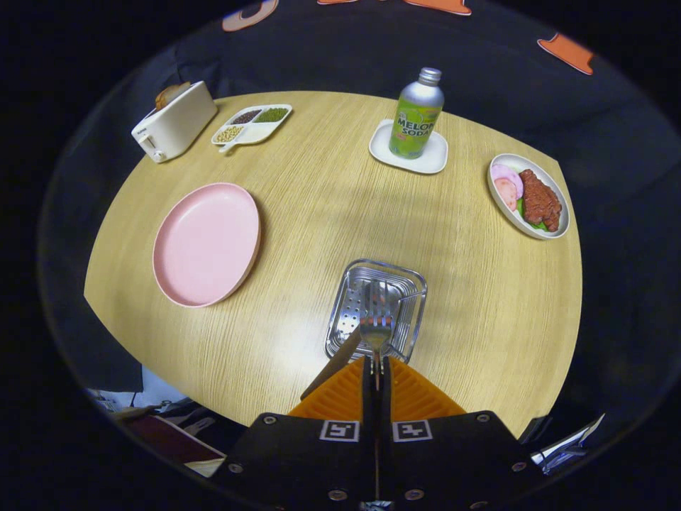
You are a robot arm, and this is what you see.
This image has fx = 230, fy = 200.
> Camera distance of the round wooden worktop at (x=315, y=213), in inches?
Maybe 13.0 inches.
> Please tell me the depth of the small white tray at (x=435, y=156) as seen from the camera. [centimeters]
The camera is 35.3 centimeters from the small white tray at (x=435, y=156).
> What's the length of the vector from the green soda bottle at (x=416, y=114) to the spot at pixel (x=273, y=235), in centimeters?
Somewhere around 27.4 centimeters.
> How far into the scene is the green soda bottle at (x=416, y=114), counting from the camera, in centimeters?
24.5 centimeters, roughly.
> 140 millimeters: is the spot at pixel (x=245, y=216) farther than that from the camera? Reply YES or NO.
YES
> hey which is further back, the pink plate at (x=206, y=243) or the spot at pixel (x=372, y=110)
The spot at pixel (x=372, y=110), it's more distant.
